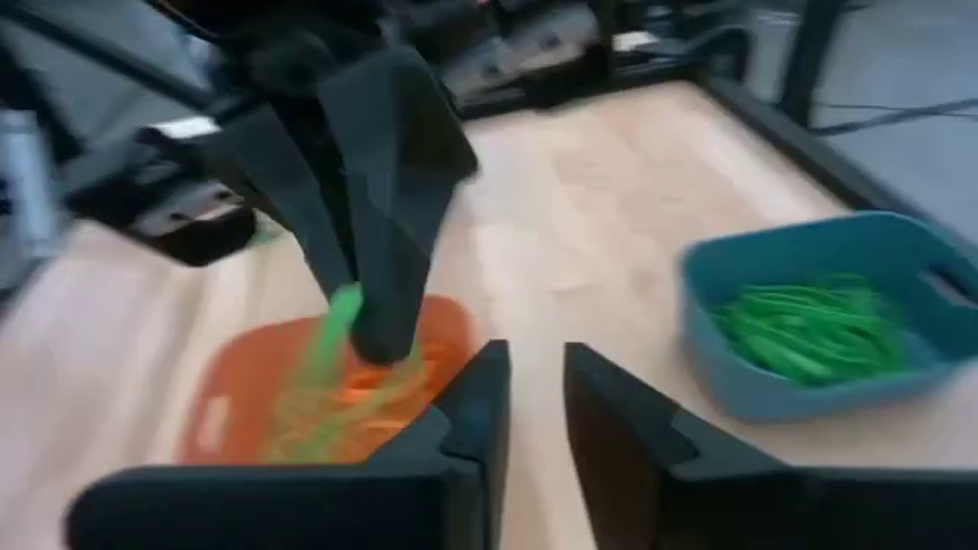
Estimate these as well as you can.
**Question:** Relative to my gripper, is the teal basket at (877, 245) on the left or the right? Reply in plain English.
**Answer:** With respect to the fingers, the teal basket at (877, 245) is located on the right.

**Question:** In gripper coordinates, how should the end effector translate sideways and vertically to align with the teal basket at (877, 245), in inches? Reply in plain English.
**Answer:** In the tool frame, pointing the fingers straight at the teal basket at (877, 245) calls for a shift of 9.1 in to the right and 1.3 in down.

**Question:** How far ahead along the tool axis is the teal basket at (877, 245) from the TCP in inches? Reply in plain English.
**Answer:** Projected onto the approach axis, the distance from the fingertips to the teal basket at (877, 245) comes to 7.9 in.

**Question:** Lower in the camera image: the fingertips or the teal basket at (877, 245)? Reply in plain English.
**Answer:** In the camera image, the fingertips appear lower than the teal basket at (877, 245).

